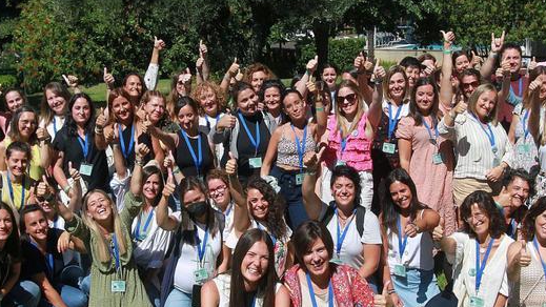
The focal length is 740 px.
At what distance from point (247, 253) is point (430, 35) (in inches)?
985

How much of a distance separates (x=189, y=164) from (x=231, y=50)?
743 cm

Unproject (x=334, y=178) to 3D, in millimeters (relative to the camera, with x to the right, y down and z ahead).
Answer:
(457, 185, 5479)

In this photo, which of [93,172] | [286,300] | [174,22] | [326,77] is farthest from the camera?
[174,22]

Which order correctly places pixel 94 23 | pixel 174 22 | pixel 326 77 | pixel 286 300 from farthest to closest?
pixel 94 23, pixel 174 22, pixel 326 77, pixel 286 300

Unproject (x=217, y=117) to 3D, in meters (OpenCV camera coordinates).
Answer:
(-0.57, -0.38, 7.72)

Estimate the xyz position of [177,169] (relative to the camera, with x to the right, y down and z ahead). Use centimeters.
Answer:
(-87, 15, 682)

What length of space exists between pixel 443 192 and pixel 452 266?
3.37 ft

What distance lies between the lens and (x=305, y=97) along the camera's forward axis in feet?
26.8

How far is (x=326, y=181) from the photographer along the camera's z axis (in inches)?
271

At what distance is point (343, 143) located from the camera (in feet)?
22.1

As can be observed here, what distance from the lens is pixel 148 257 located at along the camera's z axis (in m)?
6.10

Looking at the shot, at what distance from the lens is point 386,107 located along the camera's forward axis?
723 cm

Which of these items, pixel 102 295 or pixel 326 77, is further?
pixel 326 77

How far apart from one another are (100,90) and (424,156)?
2451 centimetres

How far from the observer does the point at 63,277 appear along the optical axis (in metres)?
6.38

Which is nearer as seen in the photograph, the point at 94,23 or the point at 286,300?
the point at 286,300

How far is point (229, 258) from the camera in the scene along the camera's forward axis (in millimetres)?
5679

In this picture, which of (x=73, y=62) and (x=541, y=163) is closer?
(x=541, y=163)

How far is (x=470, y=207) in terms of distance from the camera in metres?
5.12

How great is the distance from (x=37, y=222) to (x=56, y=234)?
41 centimetres

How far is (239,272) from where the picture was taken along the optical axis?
13.5ft

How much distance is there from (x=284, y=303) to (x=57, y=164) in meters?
3.68
